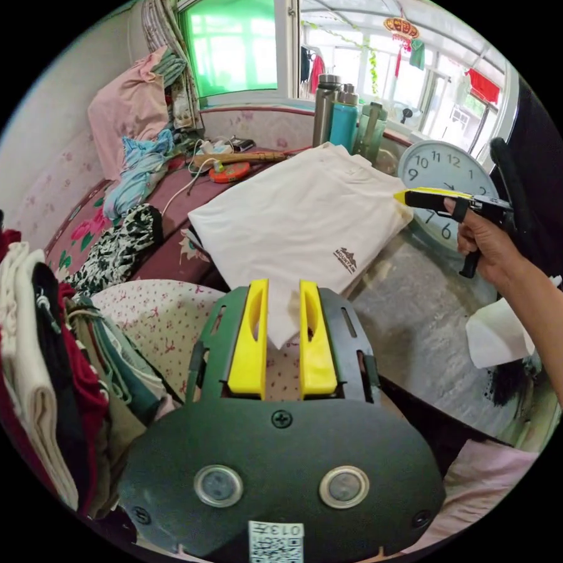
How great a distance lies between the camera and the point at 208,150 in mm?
616

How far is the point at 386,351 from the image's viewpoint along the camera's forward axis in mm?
200

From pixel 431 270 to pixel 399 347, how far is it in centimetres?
14.7

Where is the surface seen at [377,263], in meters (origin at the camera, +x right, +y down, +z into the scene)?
(0.146, -0.029, 0.243)

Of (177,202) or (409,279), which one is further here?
(177,202)

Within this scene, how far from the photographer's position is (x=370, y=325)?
0.212 m

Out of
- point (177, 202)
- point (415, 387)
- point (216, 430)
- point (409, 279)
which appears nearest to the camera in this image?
point (216, 430)

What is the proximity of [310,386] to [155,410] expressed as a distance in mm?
250

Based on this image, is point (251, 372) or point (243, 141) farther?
point (243, 141)

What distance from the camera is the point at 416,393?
0.568ft

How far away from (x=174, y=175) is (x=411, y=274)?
1016 mm

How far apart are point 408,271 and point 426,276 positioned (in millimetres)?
37

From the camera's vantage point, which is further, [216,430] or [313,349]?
[313,349]

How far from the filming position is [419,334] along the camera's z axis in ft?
0.622

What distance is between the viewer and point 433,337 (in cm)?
18.4

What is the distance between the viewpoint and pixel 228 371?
65mm

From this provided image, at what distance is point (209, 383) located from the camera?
60 millimetres

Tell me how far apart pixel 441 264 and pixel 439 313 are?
3.97 inches

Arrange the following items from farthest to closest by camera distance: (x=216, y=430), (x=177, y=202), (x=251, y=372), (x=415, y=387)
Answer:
(x=177, y=202)
(x=415, y=387)
(x=251, y=372)
(x=216, y=430)

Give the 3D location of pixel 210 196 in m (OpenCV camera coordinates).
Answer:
(-0.247, -0.294, 0.543)

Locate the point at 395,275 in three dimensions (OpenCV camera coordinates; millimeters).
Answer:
(170, -9, 231)

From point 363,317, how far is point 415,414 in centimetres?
17.2

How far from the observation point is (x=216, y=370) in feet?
0.212
